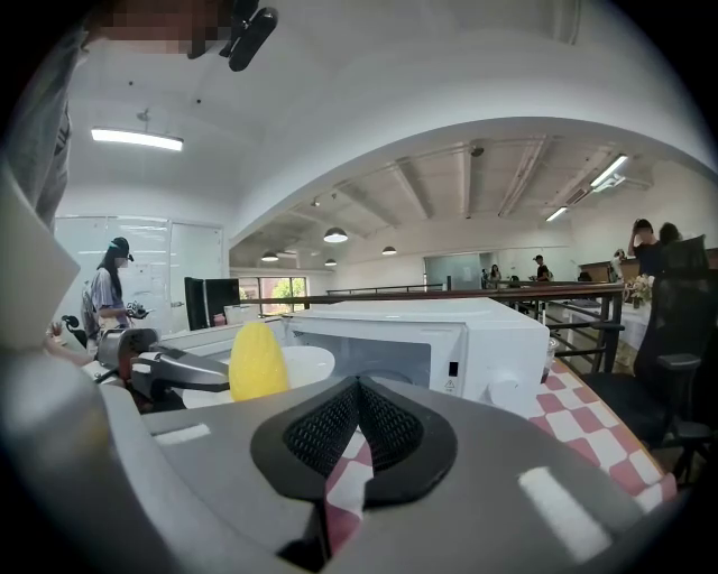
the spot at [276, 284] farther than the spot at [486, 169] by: 2.05 metres.
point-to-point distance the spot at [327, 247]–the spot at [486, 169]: 4.84 metres.
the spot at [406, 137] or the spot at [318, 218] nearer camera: The spot at [406, 137].
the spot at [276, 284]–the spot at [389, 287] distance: 3.46 metres.
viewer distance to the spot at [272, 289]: 4.77 metres.
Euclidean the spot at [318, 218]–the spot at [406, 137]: 3.55 metres.
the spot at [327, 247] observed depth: 5.38 metres.
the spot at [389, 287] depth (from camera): 5.16 metres.
